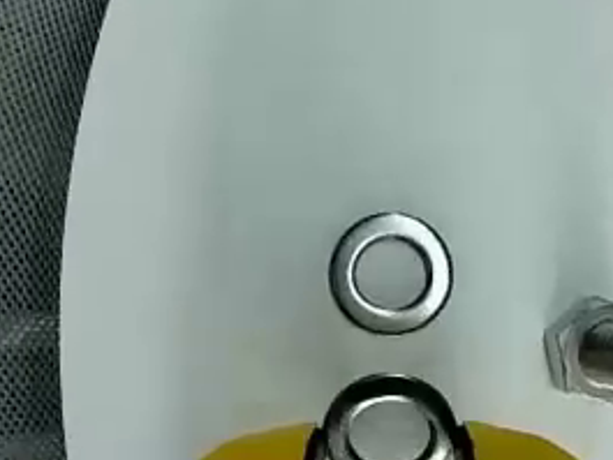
The distance between the camera and the washer located at 382,227 comes out to fifteen centimetres.
The width across the washer located at 382,227 works out to four centimetres.
